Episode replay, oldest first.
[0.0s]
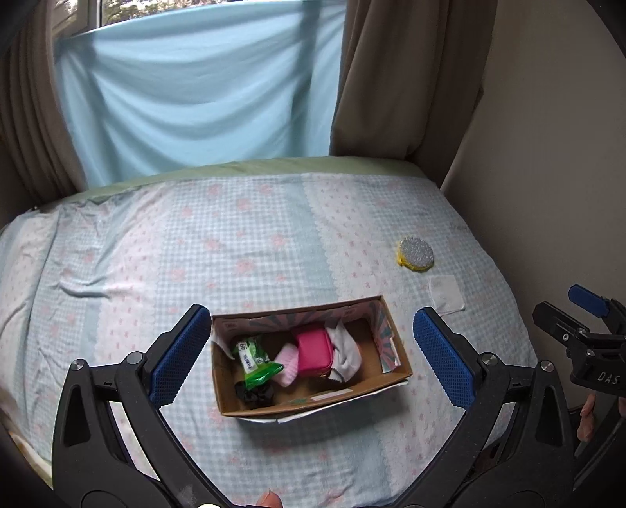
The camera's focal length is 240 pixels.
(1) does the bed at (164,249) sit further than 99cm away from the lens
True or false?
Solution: false
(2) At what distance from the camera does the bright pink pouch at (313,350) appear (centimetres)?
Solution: The depth is 39.3cm.
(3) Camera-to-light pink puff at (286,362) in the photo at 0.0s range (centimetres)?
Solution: Estimated at 39.4cm.
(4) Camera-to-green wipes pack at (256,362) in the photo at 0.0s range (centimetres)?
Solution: It's roughly 36.2cm from the lens.
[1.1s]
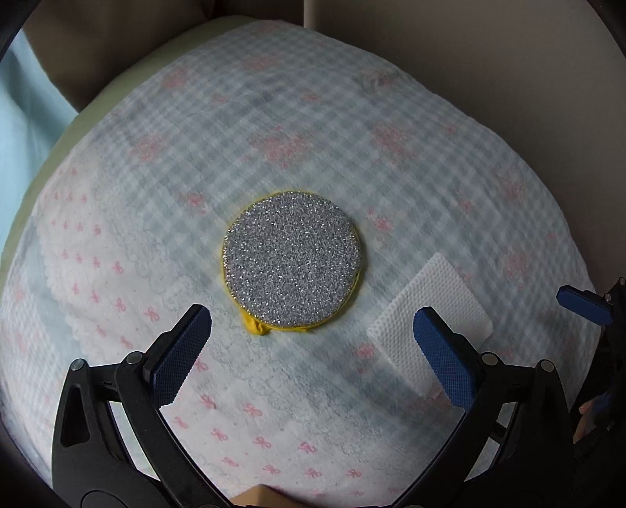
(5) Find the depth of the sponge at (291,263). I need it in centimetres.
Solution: The sponge at (291,263) sits about 17.1cm away.
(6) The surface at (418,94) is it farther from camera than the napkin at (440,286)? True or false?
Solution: true
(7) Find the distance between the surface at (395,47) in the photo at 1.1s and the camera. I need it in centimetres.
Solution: About 36.4cm.
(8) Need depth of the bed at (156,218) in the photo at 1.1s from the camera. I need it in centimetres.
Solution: Depth: 19.0cm.
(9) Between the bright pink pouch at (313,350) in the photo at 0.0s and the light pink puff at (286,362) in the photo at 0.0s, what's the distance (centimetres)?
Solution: About 5.4cm.
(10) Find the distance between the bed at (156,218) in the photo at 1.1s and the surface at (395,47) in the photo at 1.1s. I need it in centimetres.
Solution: Looks like 52.5cm.
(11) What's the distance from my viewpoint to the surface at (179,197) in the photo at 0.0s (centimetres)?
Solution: Maybe 66.9cm.
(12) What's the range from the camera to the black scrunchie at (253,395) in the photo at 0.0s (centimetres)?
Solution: Approximately 34.1cm.
